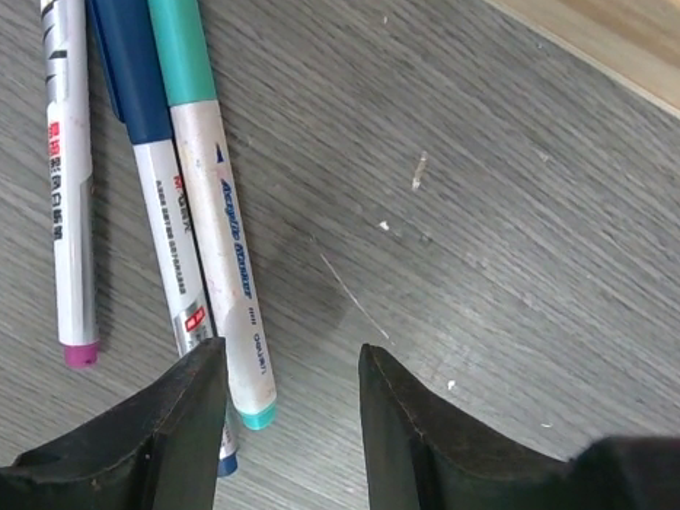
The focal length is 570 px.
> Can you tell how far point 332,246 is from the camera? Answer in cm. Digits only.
16.4
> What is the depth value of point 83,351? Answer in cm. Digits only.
15.1
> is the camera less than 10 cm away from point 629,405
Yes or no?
No.
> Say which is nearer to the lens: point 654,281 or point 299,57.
point 299,57
